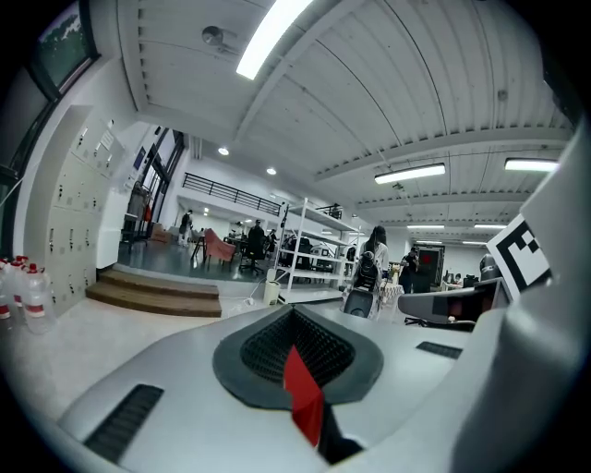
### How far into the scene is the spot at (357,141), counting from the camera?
177.9 cm from the camera.

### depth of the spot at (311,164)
About 271.2 cm from the camera.

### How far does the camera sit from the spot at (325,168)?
It's about 272.9 cm away.

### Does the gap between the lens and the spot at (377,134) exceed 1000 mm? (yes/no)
yes

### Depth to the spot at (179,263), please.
237.4 cm.

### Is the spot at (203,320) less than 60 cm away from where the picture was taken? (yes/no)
no

